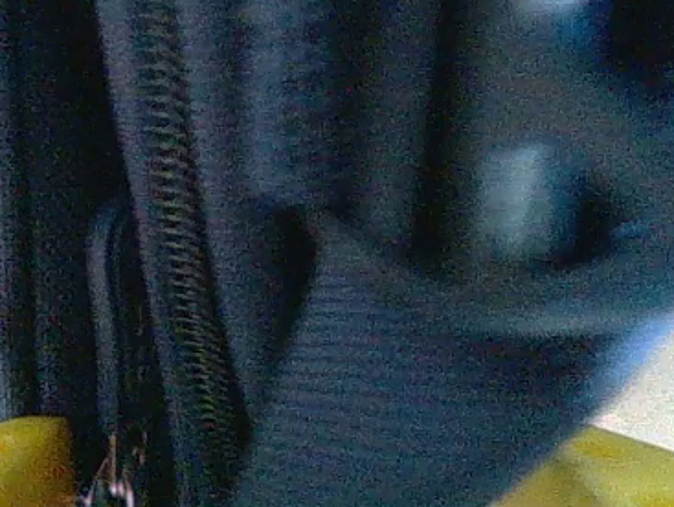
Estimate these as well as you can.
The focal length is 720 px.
what's the real distance the surface at column 509, row 285 to the surface at column 625, row 500
[cm] Tell me briefly.

Best guess: 2.4cm.

How far is the surface at column 509, row 452 from the surface at column 226, row 13 in cm? Tell me briefly.

Close to 5.1cm.

Would you say the surface at column 509, row 285 lies more than 9cm from where the camera is?

No

Which of the surface at column 638, row 403 or the surface at column 226, row 13 is the shorter distance from the camera? Tell me briefly.

The surface at column 226, row 13 is nearer.

